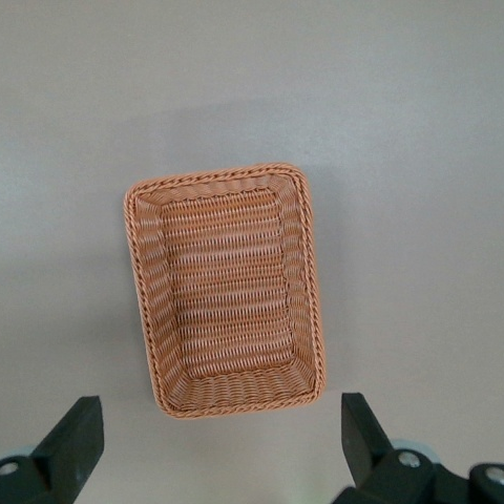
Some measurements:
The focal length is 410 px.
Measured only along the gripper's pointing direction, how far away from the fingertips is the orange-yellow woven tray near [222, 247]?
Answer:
17.2 in.
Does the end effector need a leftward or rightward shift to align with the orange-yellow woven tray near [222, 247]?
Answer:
Left.
